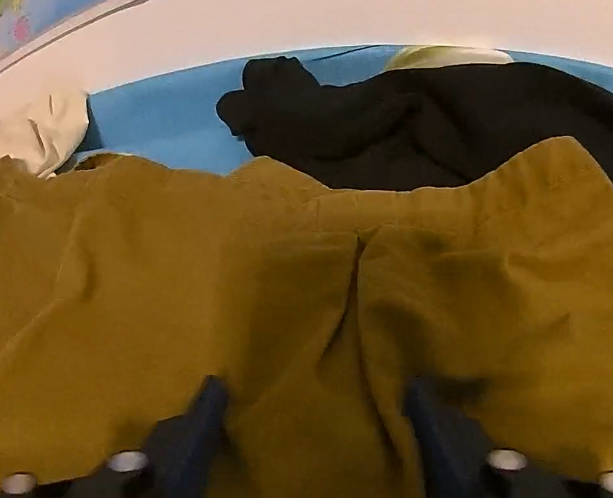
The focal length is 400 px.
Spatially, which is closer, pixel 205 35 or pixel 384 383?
pixel 384 383

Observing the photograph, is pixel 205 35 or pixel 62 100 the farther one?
pixel 62 100

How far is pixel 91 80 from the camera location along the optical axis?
0.38 m

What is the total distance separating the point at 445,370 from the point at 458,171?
0.14 meters

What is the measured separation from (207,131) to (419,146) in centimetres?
22.8

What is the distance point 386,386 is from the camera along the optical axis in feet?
0.33

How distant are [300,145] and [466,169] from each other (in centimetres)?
11.1

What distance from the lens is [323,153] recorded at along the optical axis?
253 millimetres

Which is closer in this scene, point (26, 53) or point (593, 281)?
point (593, 281)

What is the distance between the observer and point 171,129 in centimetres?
38.6

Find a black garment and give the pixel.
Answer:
(505,127)

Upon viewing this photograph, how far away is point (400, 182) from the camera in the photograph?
0.22 m

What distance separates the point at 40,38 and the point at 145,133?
0.21 metres

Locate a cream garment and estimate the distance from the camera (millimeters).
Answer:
[9, 146], 345 millimeters

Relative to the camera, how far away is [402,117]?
236mm

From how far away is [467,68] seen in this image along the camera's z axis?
0.721 feet

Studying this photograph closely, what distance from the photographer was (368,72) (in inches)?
11.73

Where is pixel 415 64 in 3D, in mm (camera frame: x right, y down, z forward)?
(84, -147, 280)

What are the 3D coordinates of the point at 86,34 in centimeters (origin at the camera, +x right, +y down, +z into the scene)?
(-24.0, -24.4, 34.2)
